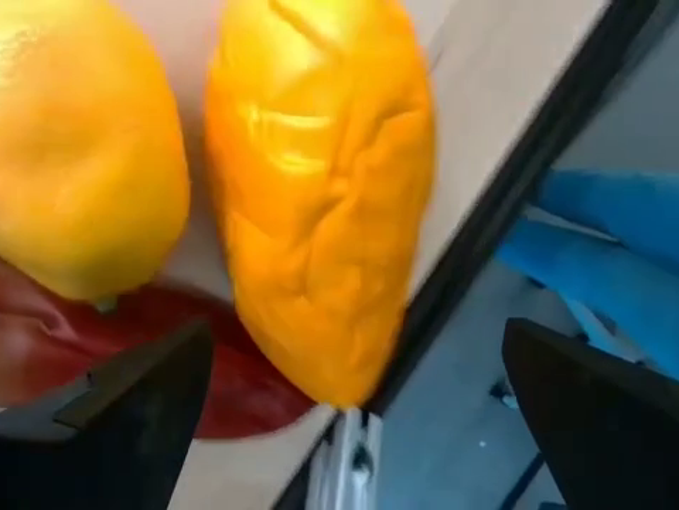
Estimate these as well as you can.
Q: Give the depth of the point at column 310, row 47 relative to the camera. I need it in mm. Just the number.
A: 91
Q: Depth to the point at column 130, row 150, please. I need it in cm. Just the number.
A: 8.8
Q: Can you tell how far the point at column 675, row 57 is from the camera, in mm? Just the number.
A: 1172
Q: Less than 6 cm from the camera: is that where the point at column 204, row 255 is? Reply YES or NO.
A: NO
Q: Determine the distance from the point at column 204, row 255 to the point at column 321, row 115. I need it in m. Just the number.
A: 0.069
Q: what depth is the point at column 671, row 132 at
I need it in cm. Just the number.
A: 124.2
